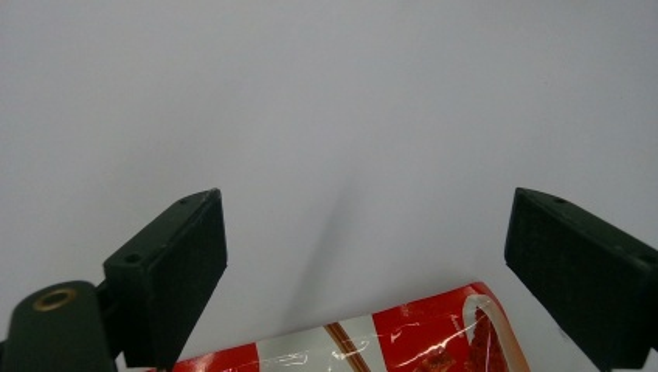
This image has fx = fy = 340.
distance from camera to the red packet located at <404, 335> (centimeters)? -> approx. 15.4 cm
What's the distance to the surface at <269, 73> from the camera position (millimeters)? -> approx. 224 mm
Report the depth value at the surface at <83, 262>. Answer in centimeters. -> approx. 18.6 cm
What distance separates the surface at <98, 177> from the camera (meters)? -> approx. 0.204 m
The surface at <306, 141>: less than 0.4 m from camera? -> yes
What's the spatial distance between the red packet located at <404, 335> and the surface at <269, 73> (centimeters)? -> approx. 17.6 cm
